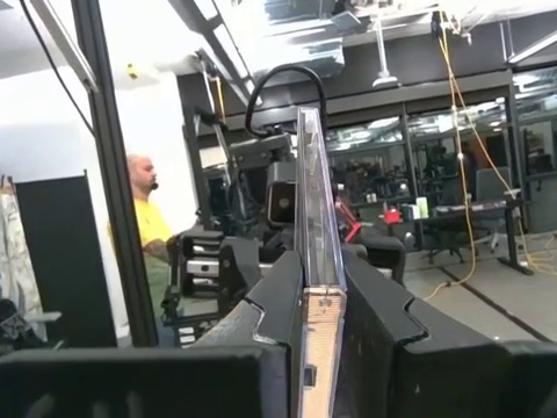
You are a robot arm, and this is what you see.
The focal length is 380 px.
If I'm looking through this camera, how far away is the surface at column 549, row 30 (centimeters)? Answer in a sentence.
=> Measured from the camera, the surface at column 549, row 30 is 433.1 centimeters away.
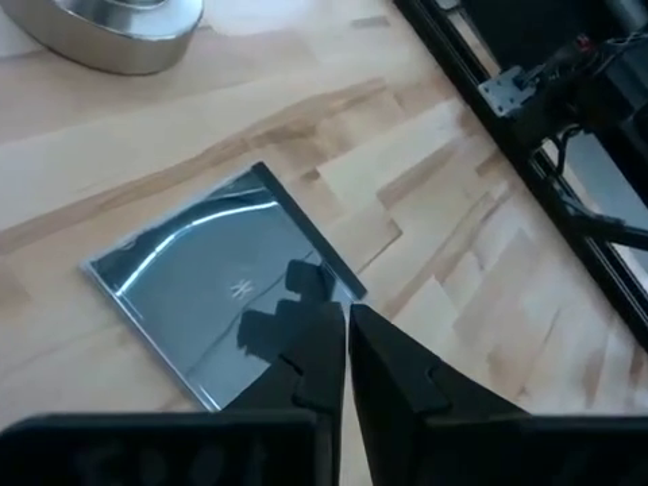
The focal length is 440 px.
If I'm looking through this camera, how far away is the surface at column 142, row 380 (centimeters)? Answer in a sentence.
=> Measured from the camera, the surface at column 142, row 380 is 21.4 centimeters away.
